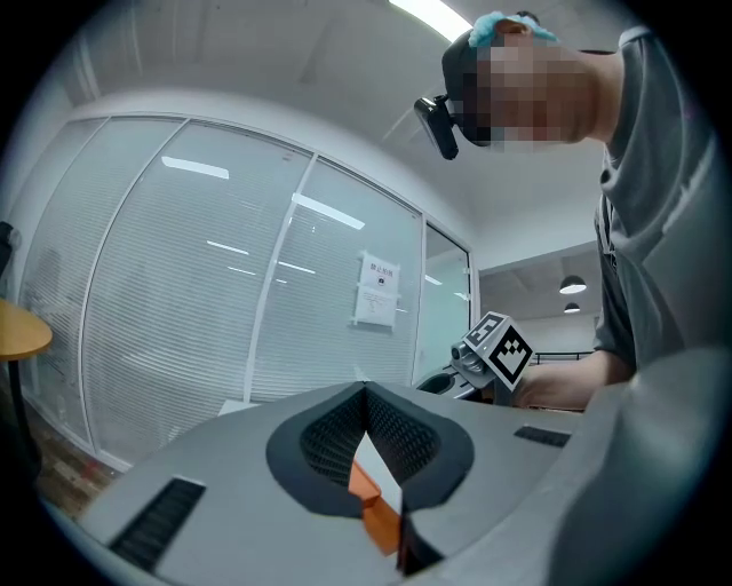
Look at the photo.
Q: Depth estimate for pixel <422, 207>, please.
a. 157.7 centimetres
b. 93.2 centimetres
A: a
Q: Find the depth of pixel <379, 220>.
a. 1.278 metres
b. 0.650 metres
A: a
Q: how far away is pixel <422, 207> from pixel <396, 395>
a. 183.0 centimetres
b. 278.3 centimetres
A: a
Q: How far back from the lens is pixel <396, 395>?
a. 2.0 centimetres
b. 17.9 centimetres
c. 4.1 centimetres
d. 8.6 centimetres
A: d
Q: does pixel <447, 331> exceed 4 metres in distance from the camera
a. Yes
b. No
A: b
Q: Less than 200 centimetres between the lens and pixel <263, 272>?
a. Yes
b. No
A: a
